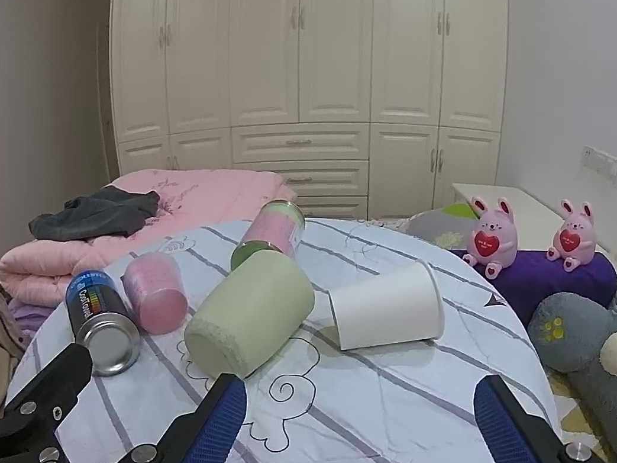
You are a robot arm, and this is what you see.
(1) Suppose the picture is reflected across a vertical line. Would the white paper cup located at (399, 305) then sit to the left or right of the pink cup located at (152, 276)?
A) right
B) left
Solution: B
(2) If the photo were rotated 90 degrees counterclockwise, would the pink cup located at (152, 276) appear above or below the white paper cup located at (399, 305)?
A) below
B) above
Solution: A
